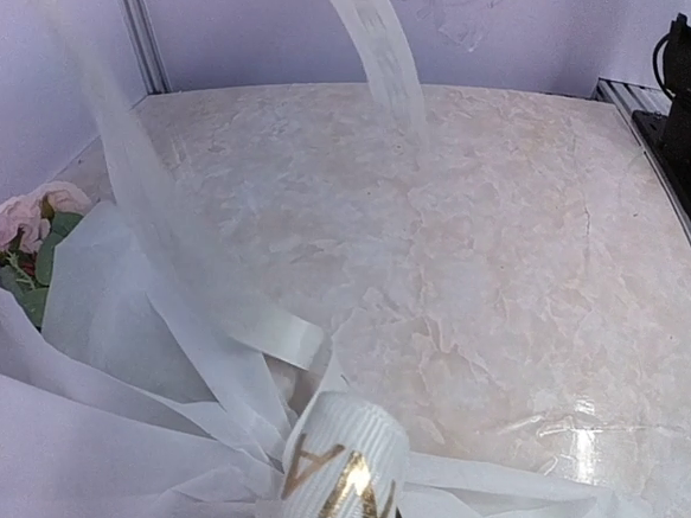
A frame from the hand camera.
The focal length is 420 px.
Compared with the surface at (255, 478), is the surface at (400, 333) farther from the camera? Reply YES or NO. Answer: YES.
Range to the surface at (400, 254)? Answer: Maybe 29.4 cm.
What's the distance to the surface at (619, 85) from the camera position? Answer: Close to 48.3 cm.
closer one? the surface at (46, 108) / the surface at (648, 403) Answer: The surface at (648, 403) is closer to the camera.
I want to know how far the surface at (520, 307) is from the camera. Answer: The surface at (520, 307) sits about 24.9 cm away.
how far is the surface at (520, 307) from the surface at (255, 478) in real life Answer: Roughly 18.6 cm in a straight line.
